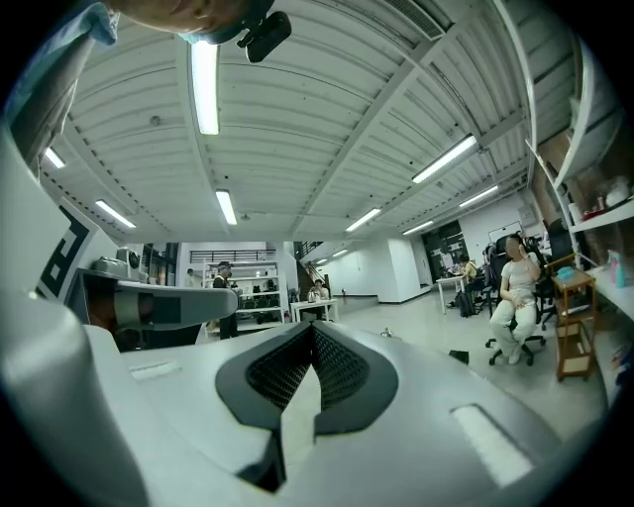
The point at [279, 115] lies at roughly 133.7 cm from the camera.
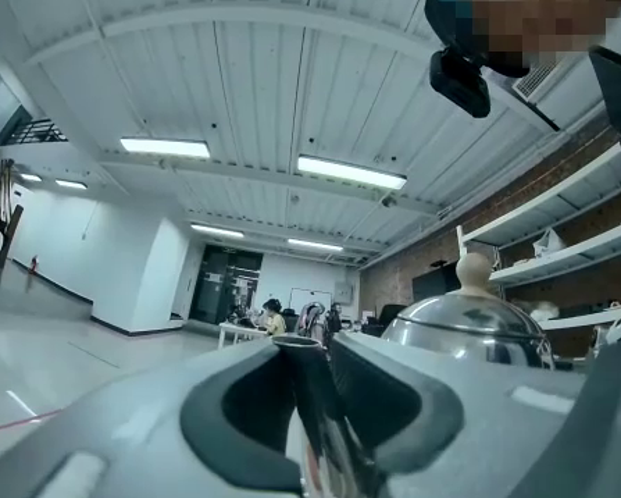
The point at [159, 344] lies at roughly 315.2 cm from the camera.
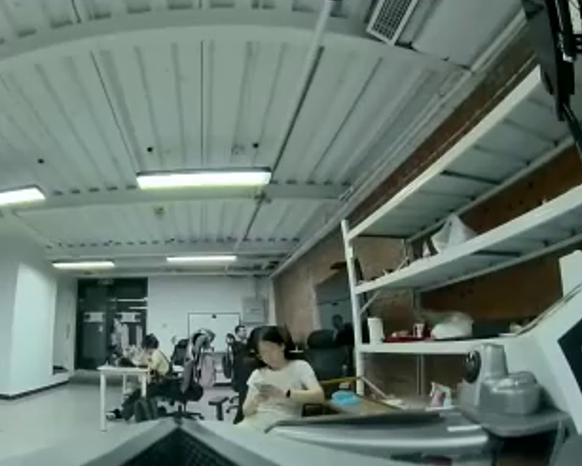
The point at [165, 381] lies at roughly 283.6 cm from the camera.
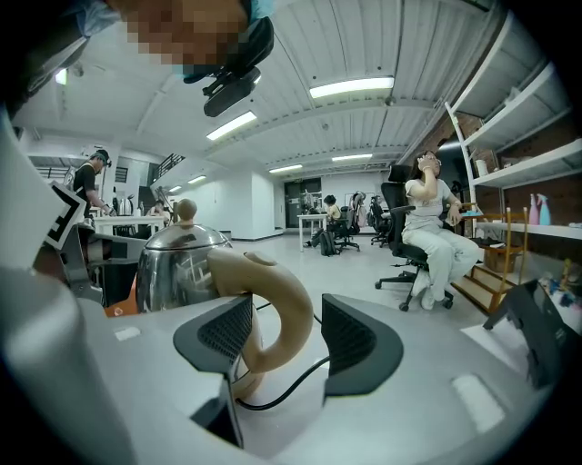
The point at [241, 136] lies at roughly 283.9 cm from the camera.
